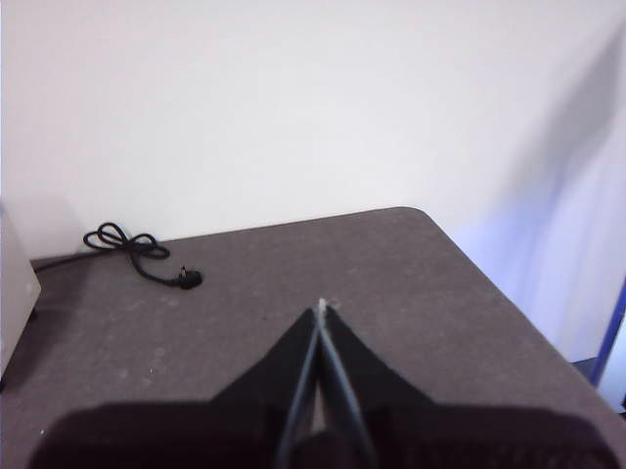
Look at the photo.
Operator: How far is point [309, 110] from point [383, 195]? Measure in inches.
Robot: 9.8 inches
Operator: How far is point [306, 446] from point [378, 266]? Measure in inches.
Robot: 20.4 inches
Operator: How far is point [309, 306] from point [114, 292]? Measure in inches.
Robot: 12.8 inches
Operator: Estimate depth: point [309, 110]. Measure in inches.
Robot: 31.3 inches
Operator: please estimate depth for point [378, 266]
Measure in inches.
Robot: 30.6 inches
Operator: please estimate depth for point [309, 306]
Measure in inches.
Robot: 27.1 inches
